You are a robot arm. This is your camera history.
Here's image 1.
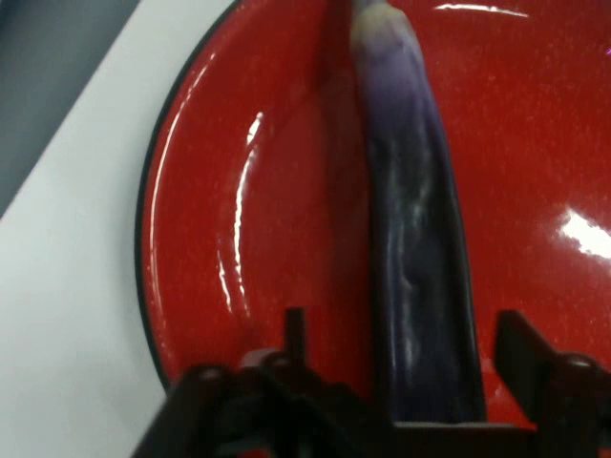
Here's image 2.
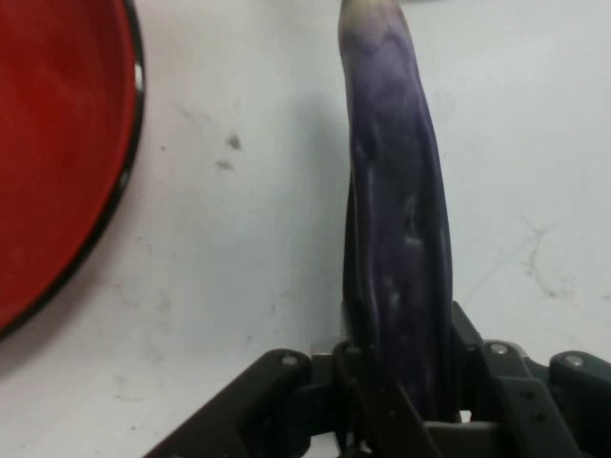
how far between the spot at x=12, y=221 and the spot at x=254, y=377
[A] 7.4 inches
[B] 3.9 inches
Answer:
A
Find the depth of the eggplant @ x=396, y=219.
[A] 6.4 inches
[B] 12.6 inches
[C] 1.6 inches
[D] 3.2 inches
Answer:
A
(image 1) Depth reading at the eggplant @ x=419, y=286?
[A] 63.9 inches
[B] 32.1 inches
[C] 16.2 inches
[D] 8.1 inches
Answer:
D
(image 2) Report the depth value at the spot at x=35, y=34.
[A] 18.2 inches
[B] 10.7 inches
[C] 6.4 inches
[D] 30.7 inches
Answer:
B
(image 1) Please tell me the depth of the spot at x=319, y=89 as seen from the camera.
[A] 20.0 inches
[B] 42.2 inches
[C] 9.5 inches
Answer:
C
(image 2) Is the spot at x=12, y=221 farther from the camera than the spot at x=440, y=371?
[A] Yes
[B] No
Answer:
A
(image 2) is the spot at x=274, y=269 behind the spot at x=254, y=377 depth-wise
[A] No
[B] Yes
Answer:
B
